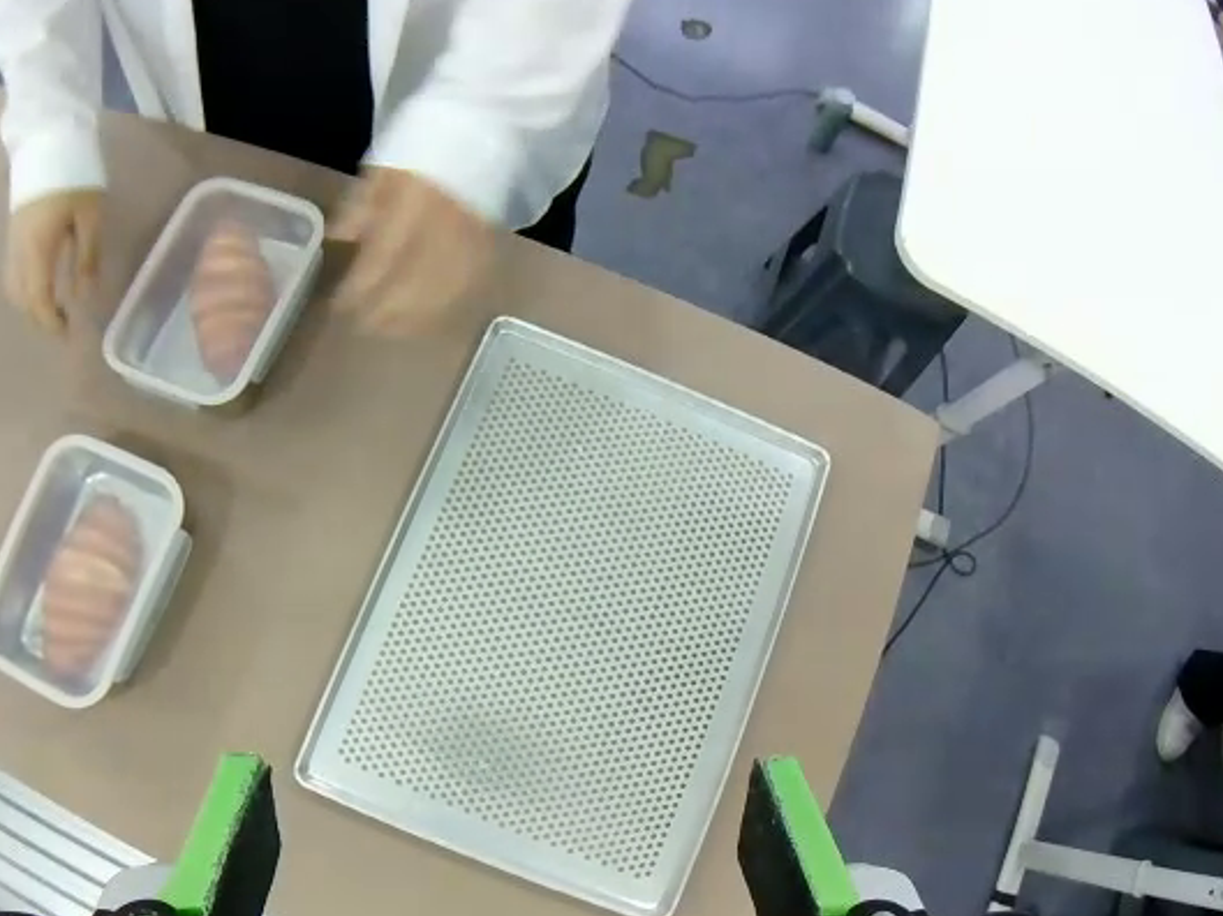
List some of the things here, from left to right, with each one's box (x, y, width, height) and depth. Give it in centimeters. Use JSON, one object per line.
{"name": "brown bread roll", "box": [42, 497, 101, 183], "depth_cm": 59.5}
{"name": "clear plastic container", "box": [104, 178, 220, 229], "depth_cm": 65.2}
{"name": "brown bread roll", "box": [190, 220, 87, 164], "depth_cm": 67.4}
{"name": "black plastic stool", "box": [751, 171, 215, 225], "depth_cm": 127.1}

